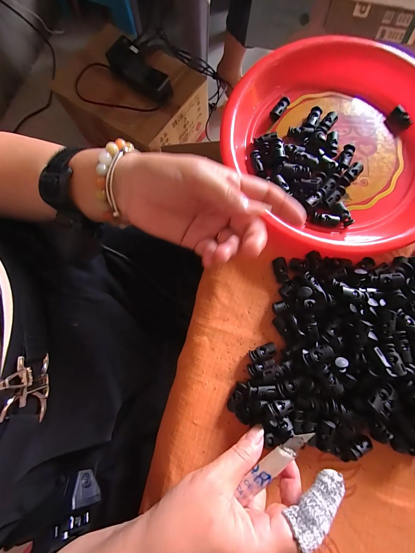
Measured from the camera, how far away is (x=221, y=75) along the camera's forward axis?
0.816 metres

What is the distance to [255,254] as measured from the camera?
0.169m

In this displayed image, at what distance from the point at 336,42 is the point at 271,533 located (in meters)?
0.475

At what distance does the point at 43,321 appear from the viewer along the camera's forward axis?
23.0 cm

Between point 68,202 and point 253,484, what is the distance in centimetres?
27.9

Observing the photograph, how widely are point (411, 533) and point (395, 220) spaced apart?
0.982ft

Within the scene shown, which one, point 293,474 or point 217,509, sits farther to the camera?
point 293,474

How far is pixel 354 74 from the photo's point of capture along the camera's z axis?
0.961 ft

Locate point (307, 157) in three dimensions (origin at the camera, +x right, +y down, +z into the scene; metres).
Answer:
(0.108, -0.130, 0.255)

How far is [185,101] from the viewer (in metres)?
0.666

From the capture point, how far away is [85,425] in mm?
237

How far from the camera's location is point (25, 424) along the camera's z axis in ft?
0.632

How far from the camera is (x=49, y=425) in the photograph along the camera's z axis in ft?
0.694

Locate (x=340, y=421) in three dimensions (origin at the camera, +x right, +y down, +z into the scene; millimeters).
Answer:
(118, 130, 209)

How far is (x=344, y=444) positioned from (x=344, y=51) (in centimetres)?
42.7

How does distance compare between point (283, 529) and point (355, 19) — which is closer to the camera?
point (283, 529)

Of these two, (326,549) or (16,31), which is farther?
(16,31)

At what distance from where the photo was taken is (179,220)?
202 millimetres

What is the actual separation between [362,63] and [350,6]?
0.777 ft

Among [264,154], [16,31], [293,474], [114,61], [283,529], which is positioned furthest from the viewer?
[16,31]

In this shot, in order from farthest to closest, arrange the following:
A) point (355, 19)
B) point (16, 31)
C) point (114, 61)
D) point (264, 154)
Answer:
point (16, 31) → point (114, 61) → point (355, 19) → point (264, 154)

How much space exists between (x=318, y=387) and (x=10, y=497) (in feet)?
0.941

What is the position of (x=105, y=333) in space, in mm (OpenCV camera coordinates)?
(-121, 68, 277)
